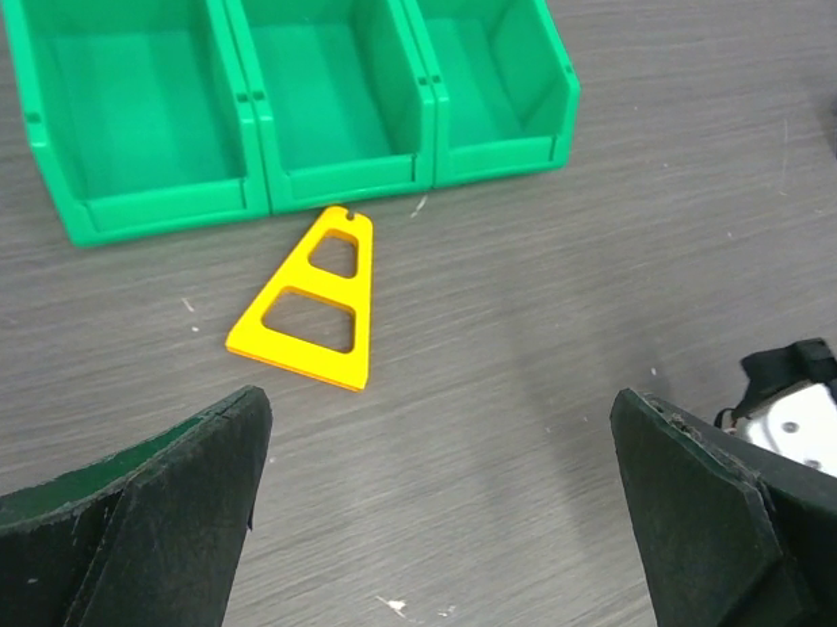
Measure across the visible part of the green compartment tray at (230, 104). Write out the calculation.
Physical span ≈ 36.3 cm
Edge pixels: (26, 123), (573, 123)
Span in the image = 573 - 26 = 547 px
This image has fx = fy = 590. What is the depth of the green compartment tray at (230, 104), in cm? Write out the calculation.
Depth = focal length * physical span / span in the image = 590 * 36.3 / 547 = 39.2 cm
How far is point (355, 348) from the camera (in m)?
0.41
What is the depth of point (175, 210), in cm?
37.1
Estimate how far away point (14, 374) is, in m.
0.35
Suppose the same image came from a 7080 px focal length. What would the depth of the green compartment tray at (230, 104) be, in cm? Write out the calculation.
Depth = focal length * physical span / span in the image = 7080 * 36.3 / 547 = 469.8 cm
